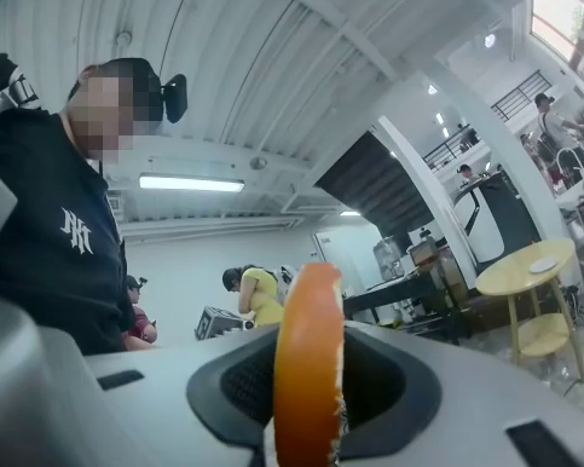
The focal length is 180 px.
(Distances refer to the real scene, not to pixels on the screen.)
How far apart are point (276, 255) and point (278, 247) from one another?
19.9 cm

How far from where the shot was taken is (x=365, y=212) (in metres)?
3.392

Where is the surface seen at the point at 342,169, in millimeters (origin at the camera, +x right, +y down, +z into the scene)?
(802, -1029, 2783)

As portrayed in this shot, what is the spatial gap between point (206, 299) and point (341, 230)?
3650 mm

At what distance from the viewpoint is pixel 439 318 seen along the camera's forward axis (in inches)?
47.84

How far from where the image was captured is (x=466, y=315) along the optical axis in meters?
1.145

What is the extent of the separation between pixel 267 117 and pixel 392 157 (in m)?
1.895

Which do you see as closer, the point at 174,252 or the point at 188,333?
the point at 188,333

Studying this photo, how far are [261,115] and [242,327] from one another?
6.671 feet

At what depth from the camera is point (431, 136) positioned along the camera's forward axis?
5119 mm

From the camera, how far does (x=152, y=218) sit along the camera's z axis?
260.8cm

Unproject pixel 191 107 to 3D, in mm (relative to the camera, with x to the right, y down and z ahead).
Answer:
(-944, -1149, 1412)

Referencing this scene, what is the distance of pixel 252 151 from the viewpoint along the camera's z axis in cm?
213.9

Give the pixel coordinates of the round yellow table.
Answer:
(496, 280)

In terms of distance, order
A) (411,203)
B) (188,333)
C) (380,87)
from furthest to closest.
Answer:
(411,203), (188,333), (380,87)

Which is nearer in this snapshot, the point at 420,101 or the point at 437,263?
the point at 437,263

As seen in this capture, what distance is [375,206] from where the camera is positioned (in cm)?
323.5

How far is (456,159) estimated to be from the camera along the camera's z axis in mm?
4253
